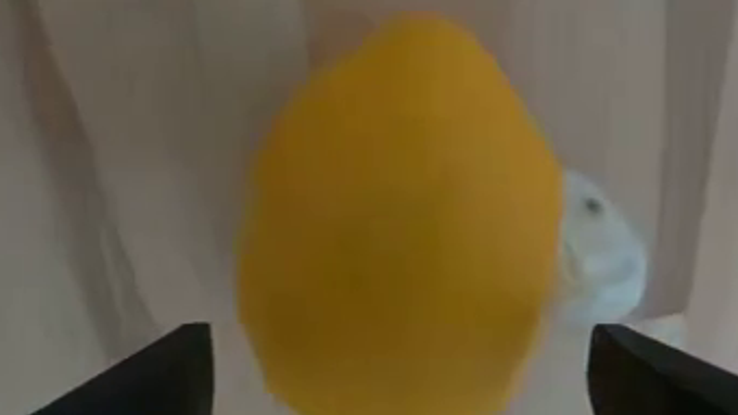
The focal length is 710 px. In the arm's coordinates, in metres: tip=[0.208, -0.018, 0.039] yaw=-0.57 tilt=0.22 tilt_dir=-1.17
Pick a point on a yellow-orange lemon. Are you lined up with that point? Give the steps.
Yellow-orange lemon: at (400, 229)
Spot straight below the gripper: (410, 347)
Error right in the image ≈ -0.001 m
Error up in the image ≈ 0.017 m
Image right, in the arm's axes = (cos(yaw), sin(yaw)) = (cos(-0.57), sin(-0.57)) = (0.842, -0.540)
Image up, in the arm's axes = (-sin(yaw), cos(yaw)) = (0.540, 0.842)
Move = error right * image right + error up * image up = -0.001 * (0.842, -0.540) + 0.017 * (0.540, 0.842) = (0.008, 0.015) m
Target = tip + move = (0.208, -0.018) + (0.008, 0.015) = (0.216, -0.003) m
Length of the move = sqrt(0.008^2 + 0.015^2) = 0.017 m
Lined up (within 0.02 m)? 0.017 < 0.02, so yes
